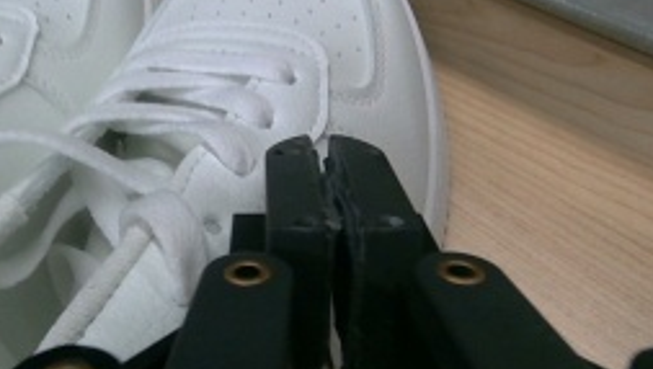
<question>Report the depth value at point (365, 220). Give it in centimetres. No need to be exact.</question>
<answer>Around 8 cm.</answer>
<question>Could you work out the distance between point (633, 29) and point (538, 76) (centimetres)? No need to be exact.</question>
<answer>Around 3 cm.</answer>
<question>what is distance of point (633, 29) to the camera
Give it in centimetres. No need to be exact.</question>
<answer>Around 20 cm.</answer>
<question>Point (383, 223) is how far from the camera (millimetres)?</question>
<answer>Around 80 mm.</answer>
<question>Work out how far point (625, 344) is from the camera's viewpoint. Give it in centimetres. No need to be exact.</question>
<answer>Around 16 cm.</answer>
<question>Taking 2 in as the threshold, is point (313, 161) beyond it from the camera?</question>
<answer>Yes.</answer>
